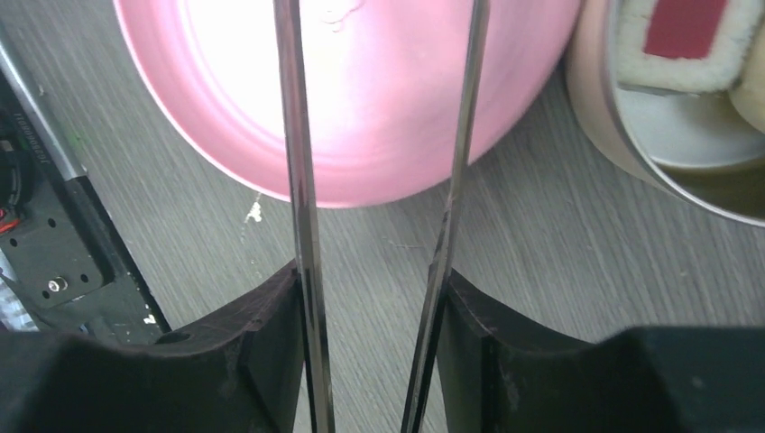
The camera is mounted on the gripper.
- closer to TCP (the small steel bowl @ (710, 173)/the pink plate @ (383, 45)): The pink plate.
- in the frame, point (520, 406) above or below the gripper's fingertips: Below.
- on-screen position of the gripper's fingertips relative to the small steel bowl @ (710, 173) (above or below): Below.
